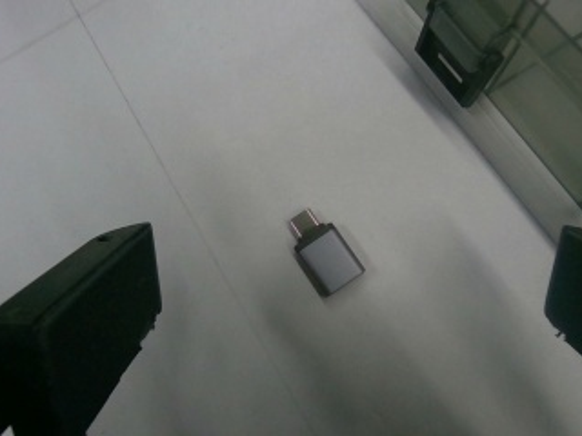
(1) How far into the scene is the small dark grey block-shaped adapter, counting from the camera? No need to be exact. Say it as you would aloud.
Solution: twelve centimetres
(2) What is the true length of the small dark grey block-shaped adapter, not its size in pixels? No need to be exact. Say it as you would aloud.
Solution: three centimetres
